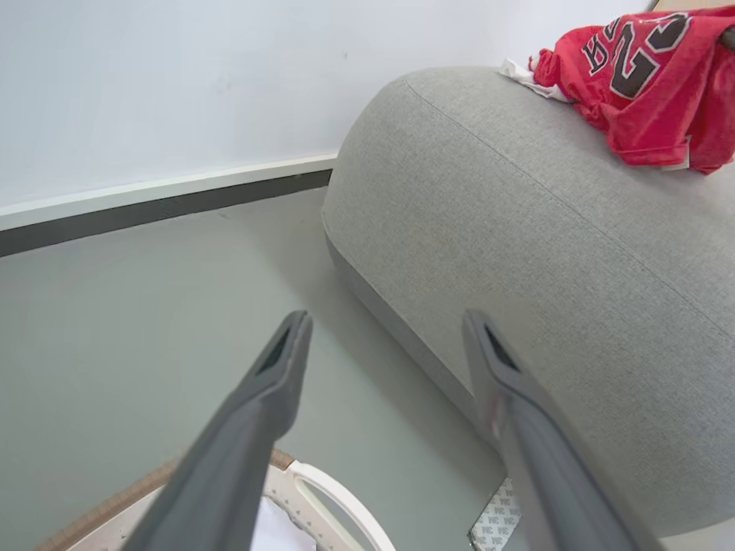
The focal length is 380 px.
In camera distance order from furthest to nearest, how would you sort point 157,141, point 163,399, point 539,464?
point 157,141 → point 163,399 → point 539,464

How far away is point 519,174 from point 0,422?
552 mm

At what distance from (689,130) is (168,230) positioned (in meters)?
0.653

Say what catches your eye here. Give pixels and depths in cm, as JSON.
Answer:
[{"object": "dark baseboard", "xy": [102, 223], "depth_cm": 53.3}]

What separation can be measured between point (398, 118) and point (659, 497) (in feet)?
1.431

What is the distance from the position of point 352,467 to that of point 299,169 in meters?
0.524

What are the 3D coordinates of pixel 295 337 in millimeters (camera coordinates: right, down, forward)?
(-18, 16, 95)

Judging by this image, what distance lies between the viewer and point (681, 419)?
10.86 inches

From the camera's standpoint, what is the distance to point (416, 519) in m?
0.410

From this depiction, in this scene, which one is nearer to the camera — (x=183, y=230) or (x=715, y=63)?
(x=715, y=63)

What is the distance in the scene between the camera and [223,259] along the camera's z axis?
0.582 metres

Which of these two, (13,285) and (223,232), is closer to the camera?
(13,285)

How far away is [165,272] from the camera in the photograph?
0.533 meters

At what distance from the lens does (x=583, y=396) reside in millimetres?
320

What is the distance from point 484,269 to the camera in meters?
0.359

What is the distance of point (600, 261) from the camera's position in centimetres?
30.4

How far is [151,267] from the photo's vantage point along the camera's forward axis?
0.531 metres

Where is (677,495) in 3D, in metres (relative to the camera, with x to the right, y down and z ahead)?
(0.264, 0.188, 0.292)
